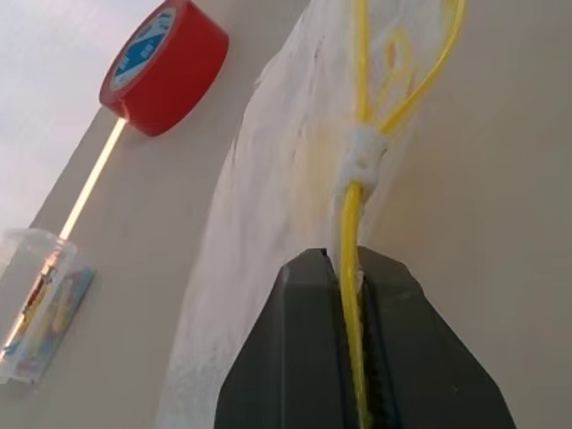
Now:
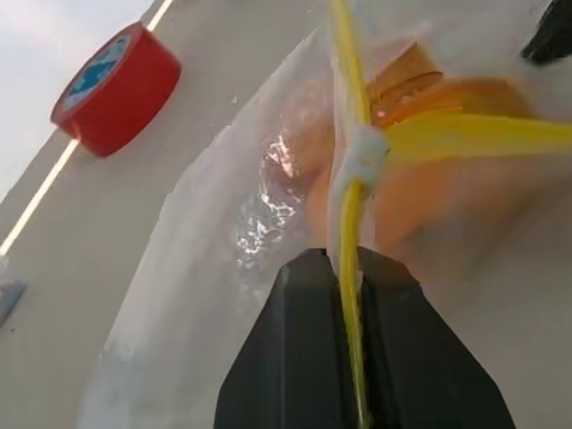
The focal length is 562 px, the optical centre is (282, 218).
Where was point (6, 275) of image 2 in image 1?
[75, 263]
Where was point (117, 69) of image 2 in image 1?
[164, 46]
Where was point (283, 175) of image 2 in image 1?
hidden
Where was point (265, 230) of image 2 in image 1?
hidden
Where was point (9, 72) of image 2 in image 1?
[46, 58]
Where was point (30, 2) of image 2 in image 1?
out of view
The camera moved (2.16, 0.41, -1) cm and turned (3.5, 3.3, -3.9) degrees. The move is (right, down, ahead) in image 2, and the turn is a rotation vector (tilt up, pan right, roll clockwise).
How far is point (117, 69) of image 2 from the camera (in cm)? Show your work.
In image 1: (164, 46)
Lens distortion: small
With the camera's turn undone = (164, 46) rotated by (-3.5, -3.3, 3.9) degrees = (143, 72)
Shift in x = 143 − 117 = 26 px
Pixels from centre = 143 − 282 = -139 px
Depth = (focal length × move right − pixels from centre × move ahead) ÷ shift = (562 × 2.16 − (-139) × (-1)) ÷ 26 = (1213.92 − 139) ÷ 26 = 1074.92 ÷ 26 = 41.3 cm
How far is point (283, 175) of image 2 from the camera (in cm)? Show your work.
In image 1: hidden, so can't triangulate
Estimated depth ≈ 23.4 cm
